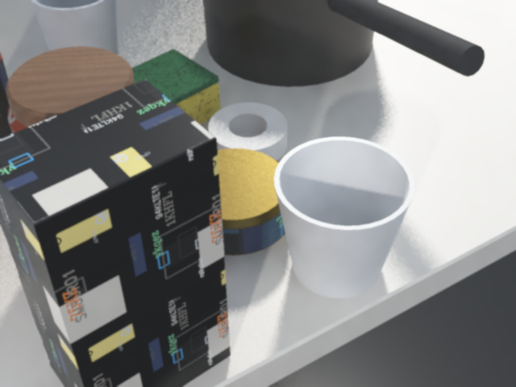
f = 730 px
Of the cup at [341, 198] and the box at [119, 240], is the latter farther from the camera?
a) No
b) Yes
a) No
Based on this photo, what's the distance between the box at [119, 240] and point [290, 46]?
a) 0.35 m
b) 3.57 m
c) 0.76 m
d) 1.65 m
a) 0.35 m
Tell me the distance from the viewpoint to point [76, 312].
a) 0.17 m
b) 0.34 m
b) 0.34 m
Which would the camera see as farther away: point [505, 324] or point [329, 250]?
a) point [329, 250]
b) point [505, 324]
b) point [505, 324]
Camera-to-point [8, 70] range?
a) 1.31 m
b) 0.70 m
b) 0.70 m
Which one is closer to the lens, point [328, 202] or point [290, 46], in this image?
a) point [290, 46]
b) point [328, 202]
b) point [328, 202]
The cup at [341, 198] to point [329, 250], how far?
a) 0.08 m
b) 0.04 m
a) 0.08 m
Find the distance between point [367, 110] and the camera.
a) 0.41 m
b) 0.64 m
b) 0.64 m
